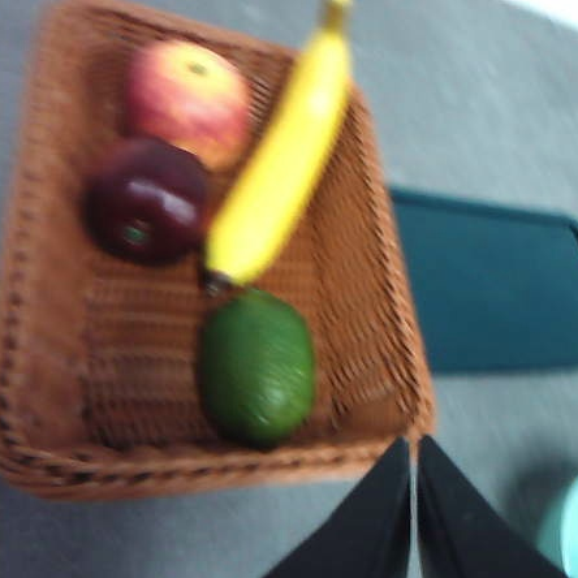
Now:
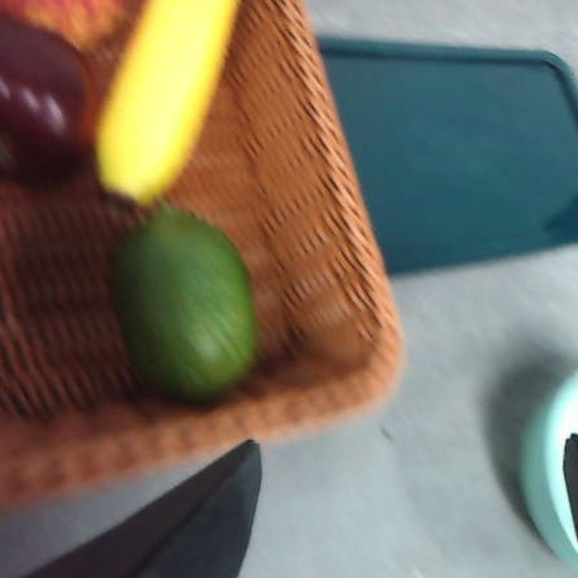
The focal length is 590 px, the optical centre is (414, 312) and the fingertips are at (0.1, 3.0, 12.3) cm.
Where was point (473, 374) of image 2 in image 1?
[492, 469]
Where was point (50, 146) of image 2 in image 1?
[174, 234]
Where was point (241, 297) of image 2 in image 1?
[308, 360]
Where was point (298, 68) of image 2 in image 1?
[370, 200]
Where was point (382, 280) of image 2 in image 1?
[423, 362]
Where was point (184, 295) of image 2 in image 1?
[264, 352]
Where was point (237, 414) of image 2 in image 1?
[290, 455]
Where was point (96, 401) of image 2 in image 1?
[168, 439]
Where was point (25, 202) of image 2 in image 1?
[138, 279]
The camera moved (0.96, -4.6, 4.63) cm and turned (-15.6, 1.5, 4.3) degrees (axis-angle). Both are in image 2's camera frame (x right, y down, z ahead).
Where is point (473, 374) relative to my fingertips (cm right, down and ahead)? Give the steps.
Match in image 1: (492, 469)
Lens distortion: small
Without the rotation = (492, 469) rotated by (15.6, -1.5, -4.3) degrees = (479, 299)
Parallax in y = 299 - 374 = -75 px
Pixels from centre = 299 - 312 = -13 px
Depth = (focal length * move down - pixels from centre * move ahead) / parallax = (590 * (-4.6) - (-13) * 4.63) / (-75) = (-2714 - (-60.19)) / (-75) = -2653.81 / (-75) = 35.4 cm
Right of the camera = (x - centre x) * depth / focal length = (473 - 414) * 35.4 / 590 = 3.5 cm
Down from the camera = (y - centre y) * depth / focal length = (374 - 312) * 35.4 / 590 = 3.7 cm
From the fingertips = (right, down, depth) - fingertips = (3.5, 3.7, 35.4) - (0.1, 3.0, 12.3) = (3.4, 0.7, 23.1) cm
Between the fingers? no
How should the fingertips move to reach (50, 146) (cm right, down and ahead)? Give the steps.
Match in image 1: (174, 234)
Lens distortion: small
Without the rotation = (174, 234) rotated by (15.6, -1.5, -4.3) degrees = (125, 79)
Parallax in x = 125 - 50 = 75 px
Pixels from centre = 125 - 414 = -289 px
Depth = (focal length * move right - pixels from centre * move ahead) / parallax = (590 * 0.96 - (-289) * 4.63) / 75 = (566.4 - (-1338.07)) / 75 = 1904.47 / 75 = 25.4 cm
Right of the camera = (x - centre x) * depth / focal length = (50 - 414) * 25.4 / 590 = -15.7 cm
Down from the camera = (y - centre y) * depth / focal length = (146 - 312) * 25.4 / 590 = -7.1 cm
From the fingertips = (right, down, depth) - fingertips = (-15.7, -7.1, 25.4) - (0.1, 3.0, 12.3) = (-15.8, -10.1, 13.1) cm
Between the fingers? no
